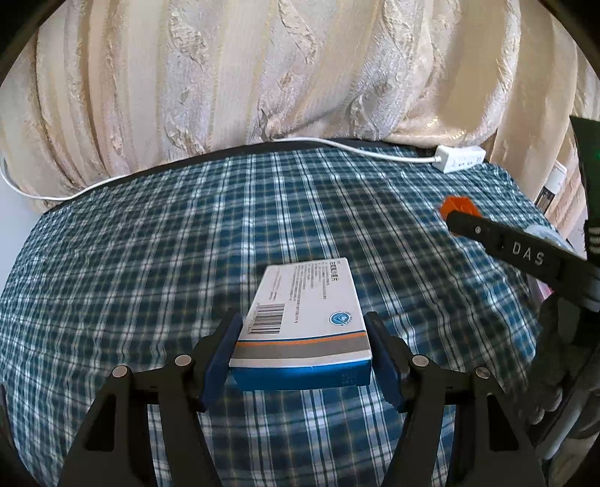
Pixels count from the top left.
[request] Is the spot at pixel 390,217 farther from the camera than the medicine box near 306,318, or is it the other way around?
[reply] the spot at pixel 390,217
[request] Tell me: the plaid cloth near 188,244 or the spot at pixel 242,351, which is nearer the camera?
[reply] the spot at pixel 242,351
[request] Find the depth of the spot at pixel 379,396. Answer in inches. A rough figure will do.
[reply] around 5 inches
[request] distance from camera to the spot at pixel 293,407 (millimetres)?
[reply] around 125 millimetres
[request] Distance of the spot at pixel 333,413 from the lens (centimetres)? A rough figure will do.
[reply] around 12 centimetres
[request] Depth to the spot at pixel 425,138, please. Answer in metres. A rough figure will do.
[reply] around 0.34 metres
